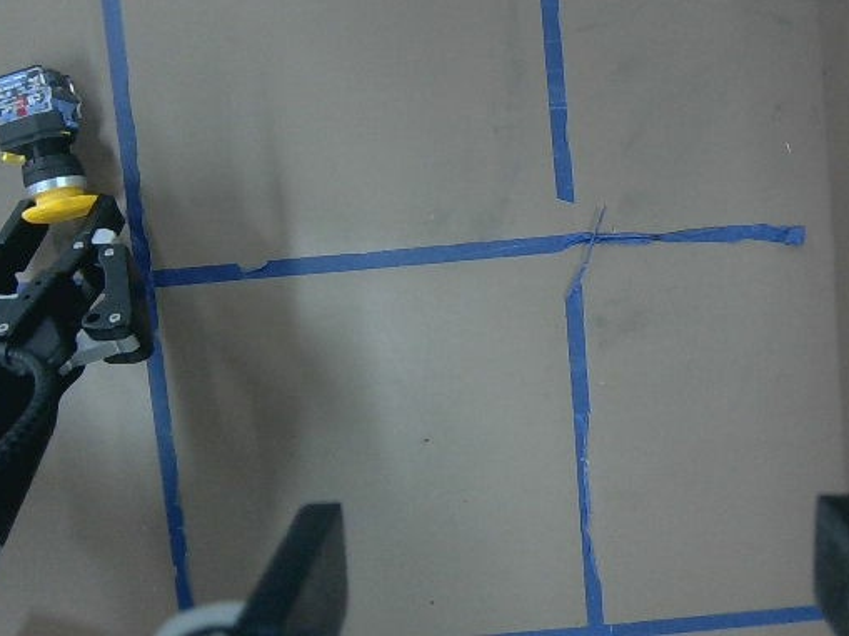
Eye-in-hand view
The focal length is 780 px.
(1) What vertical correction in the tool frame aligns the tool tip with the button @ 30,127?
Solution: 3.5 in up
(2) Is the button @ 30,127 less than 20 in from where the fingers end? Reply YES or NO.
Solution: YES
